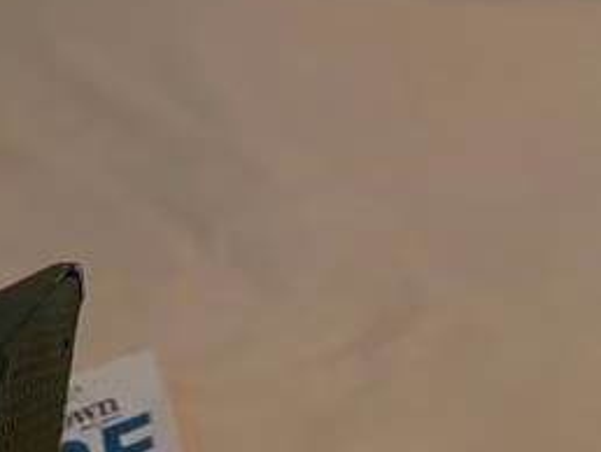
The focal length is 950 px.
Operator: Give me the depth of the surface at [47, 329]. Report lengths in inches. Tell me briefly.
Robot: The surface at [47, 329] sits 3.8 in from the camera.
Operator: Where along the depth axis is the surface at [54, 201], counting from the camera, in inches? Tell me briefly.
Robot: Looking through the camera, the surface at [54, 201] is about 24.4 in away.
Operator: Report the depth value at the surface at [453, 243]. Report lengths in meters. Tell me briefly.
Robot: The camera sees the surface at [453, 243] at a depth of 0.589 m.
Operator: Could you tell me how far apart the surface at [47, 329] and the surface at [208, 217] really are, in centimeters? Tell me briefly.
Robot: Going straight from the surface at [47, 329] to the surface at [208, 217] covers 51.2 cm.
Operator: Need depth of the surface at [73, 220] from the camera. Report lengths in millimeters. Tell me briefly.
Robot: The camera sees the surface at [73, 220] at a depth of 605 mm.
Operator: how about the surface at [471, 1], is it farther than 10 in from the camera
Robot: yes
